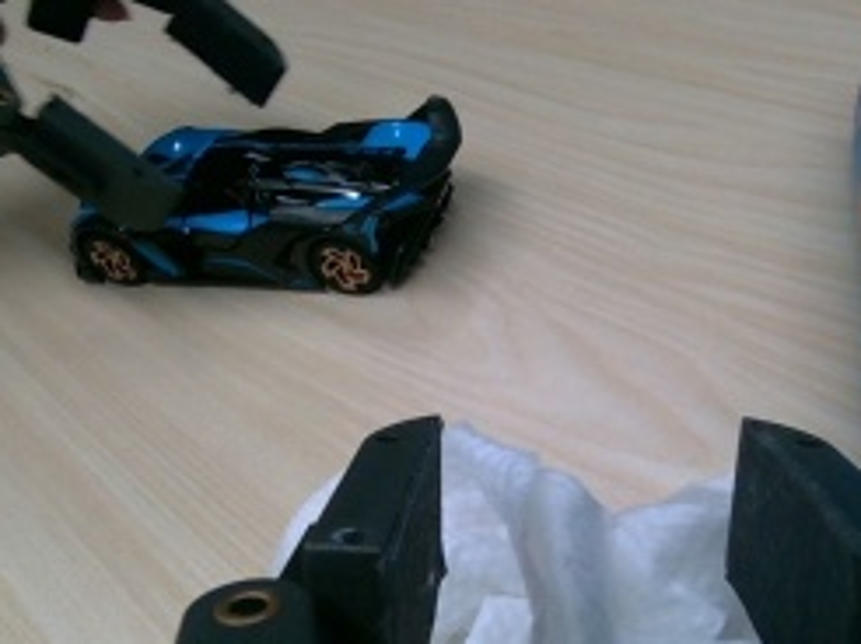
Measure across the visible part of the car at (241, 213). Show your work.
Actual span ≈ 12.9 cm
Edges: (73, 233), (448, 190)
Span in pixels = √((448 − 73)² + (233 − 190)²) = 377 px
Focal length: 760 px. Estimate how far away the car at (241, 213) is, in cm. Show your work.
Depth = focal length × actual span ÷ span in pixels = 760 × 12.9 ÷ 377 = 26.0 cm
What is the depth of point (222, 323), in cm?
24.9
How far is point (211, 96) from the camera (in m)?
0.368
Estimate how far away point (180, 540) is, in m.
0.193
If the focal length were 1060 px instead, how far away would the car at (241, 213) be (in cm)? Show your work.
Depth = focal length × actual span ÷ span in pixels = 1060 × 12.9 ÷ 377 = 36.3 cm
